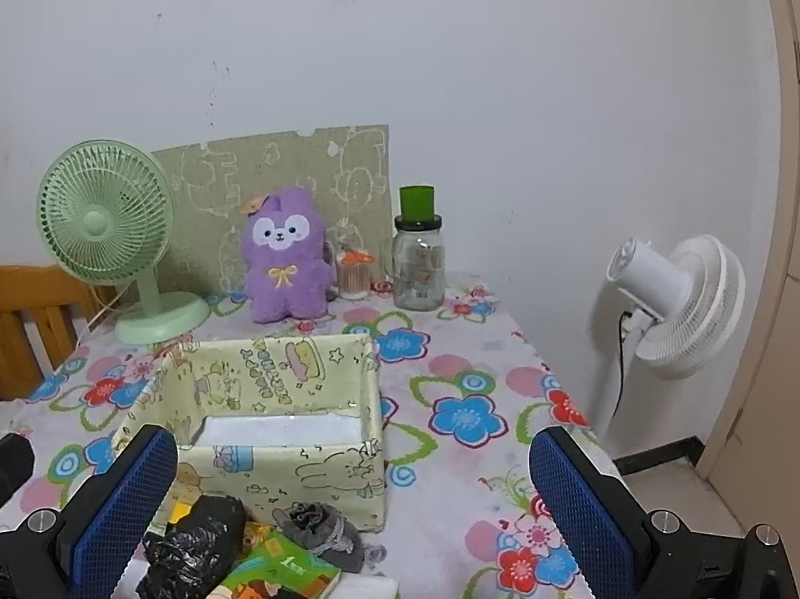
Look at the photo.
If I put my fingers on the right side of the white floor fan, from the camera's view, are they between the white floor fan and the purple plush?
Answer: No
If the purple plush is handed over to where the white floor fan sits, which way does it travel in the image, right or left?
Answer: Right
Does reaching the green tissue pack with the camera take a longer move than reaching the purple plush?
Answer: No
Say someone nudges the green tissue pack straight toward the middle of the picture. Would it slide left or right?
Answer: Right
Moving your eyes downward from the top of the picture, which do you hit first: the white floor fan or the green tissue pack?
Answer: The white floor fan
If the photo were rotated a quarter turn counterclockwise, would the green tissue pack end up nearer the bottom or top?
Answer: Bottom
